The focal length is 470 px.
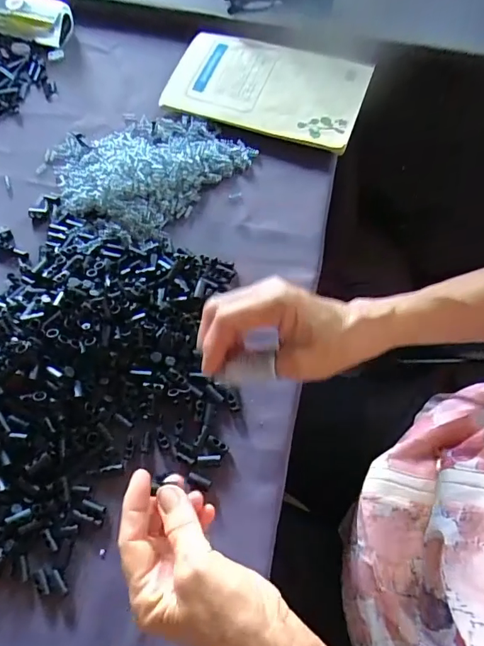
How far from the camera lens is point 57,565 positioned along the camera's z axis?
1.082ft

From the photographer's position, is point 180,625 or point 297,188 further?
point 297,188

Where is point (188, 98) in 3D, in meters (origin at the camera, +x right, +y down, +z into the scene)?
(-0.059, -0.245, 0.521)

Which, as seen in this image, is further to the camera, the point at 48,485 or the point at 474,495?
the point at 48,485

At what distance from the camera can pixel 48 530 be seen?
336mm

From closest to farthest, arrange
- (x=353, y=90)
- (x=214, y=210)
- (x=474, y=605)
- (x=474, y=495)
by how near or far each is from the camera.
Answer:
(x=474, y=605)
(x=474, y=495)
(x=214, y=210)
(x=353, y=90)

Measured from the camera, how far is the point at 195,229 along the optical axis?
1.503ft

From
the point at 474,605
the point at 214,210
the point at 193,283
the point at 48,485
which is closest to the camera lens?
the point at 474,605

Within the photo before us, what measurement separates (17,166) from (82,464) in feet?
1.073

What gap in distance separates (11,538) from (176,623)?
0.518 ft

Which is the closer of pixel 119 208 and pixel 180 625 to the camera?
pixel 180 625

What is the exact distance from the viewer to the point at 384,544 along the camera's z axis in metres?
0.351

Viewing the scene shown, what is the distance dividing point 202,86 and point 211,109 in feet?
0.169

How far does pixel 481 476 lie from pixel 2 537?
331 millimetres

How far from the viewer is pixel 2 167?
493mm

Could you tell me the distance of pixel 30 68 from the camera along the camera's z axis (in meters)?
0.551

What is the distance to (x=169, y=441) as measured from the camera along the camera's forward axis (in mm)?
366

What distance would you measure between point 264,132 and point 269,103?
1.40 inches

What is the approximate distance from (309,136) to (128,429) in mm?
348

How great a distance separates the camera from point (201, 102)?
51.4cm

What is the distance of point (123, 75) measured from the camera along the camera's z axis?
57.0 cm

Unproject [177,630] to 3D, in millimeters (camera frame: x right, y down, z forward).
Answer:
(-34, 161, 240)

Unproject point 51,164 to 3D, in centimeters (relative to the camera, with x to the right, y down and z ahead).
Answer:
(-20.2, -16.7, 49.5)
